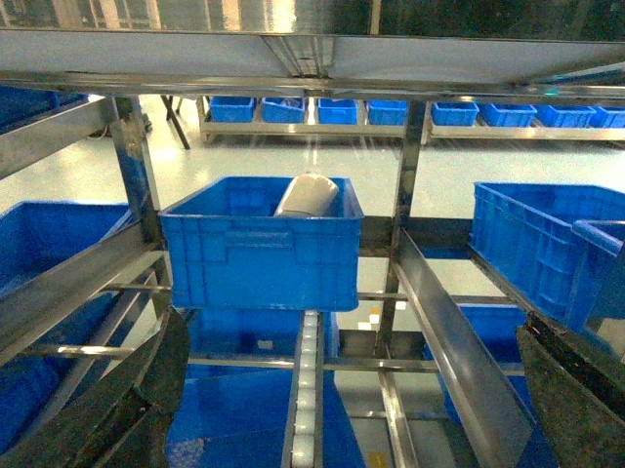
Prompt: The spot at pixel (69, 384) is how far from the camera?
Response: The depth is 78.7 centimetres.

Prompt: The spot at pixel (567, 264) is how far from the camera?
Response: The depth is 60.0 centimetres.

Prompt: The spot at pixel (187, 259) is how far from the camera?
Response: The depth is 63.1 centimetres.

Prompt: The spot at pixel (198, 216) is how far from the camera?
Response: The depth is 60.8 centimetres.

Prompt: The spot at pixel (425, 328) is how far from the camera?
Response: The depth is 67.4 centimetres.

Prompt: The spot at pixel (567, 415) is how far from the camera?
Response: The depth is 8.1 centimetres.

